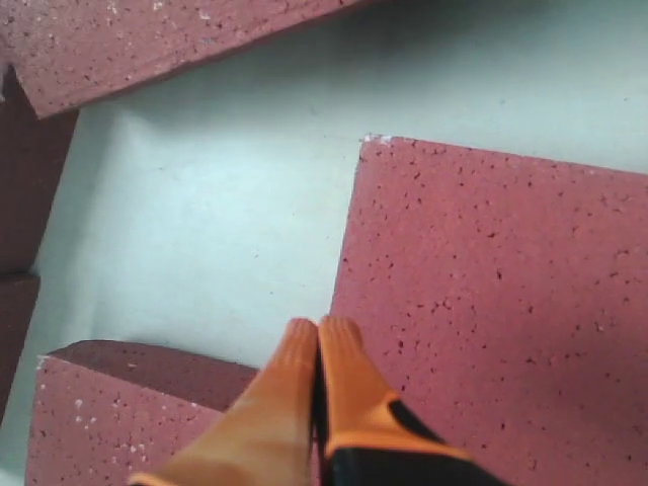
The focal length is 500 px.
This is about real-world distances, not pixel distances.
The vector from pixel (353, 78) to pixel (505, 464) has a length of 16.9 centimeters.
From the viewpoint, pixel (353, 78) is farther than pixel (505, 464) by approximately 5.9 centimeters.
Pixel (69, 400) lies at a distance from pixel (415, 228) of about 16.7 centimeters.
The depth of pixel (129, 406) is 21.1 centimeters.
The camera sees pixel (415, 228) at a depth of 17.9 centimeters.
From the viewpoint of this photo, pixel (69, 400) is 21.9 centimeters away.
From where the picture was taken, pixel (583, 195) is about 16.5 centimeters away.
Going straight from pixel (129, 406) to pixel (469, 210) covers 16.0 centimeters.
